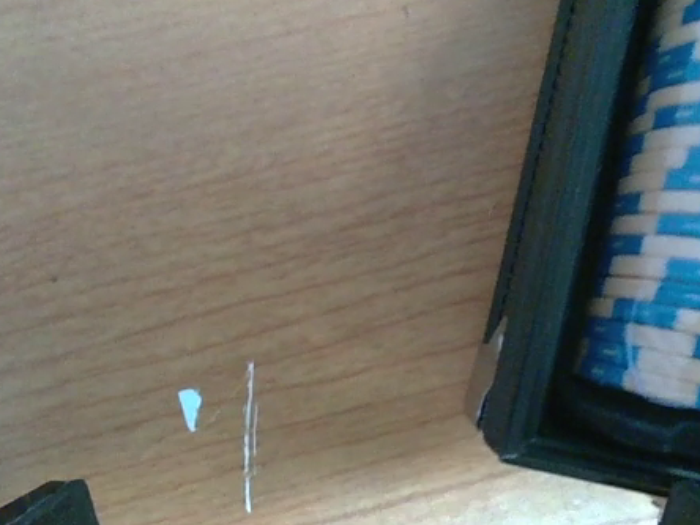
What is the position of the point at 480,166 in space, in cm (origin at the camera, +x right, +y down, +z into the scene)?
(2.7, -1.9, 12.6)

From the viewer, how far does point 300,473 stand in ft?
0.397

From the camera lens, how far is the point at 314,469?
0.398ft

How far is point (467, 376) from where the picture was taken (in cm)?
12.4

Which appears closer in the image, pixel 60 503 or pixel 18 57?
pixel 60 503

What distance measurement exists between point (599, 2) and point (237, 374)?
0.092 m

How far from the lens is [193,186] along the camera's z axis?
12.3 centimetres

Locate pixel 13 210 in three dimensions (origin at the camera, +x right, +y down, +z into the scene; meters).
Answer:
(-0.065, -0.010, 0.121)

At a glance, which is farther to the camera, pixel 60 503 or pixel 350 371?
pixel 350 371

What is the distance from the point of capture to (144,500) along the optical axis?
0.391 feet

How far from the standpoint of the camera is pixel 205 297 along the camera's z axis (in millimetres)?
122

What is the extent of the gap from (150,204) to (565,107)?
0.078 meters

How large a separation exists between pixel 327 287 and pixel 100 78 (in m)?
0.060

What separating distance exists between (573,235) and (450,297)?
0.034 m

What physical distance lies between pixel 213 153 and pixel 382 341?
5.0 centimetres

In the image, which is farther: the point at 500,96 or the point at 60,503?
the point at 500,96

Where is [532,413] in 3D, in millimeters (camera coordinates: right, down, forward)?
(28, 23, 93)

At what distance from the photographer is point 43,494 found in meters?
0.085

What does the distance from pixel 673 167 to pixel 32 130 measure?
0.115 m

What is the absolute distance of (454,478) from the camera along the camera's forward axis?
122mm

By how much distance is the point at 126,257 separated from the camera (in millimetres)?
122
